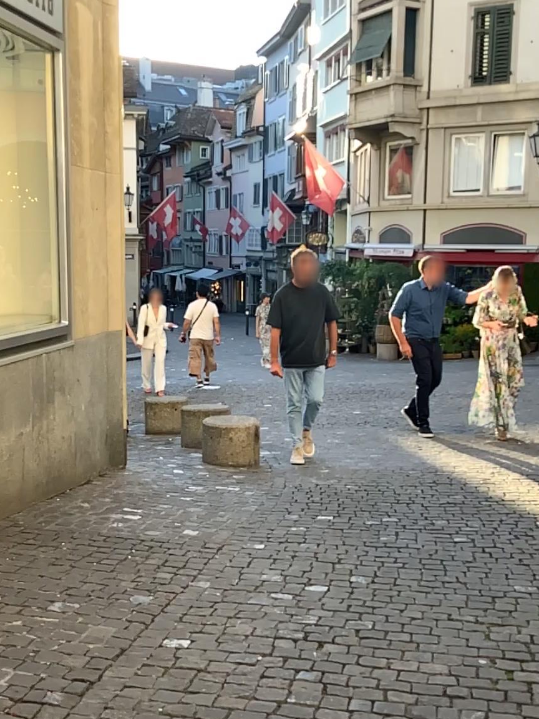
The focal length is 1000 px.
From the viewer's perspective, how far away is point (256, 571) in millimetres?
4743

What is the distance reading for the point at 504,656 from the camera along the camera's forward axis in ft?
12.2

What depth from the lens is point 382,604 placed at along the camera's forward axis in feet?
14.1

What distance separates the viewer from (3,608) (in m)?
4.00

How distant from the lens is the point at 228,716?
3.08m

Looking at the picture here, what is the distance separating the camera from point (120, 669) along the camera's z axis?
3.43 meters

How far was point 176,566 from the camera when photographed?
15.6ft

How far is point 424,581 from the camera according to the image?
4668 mm
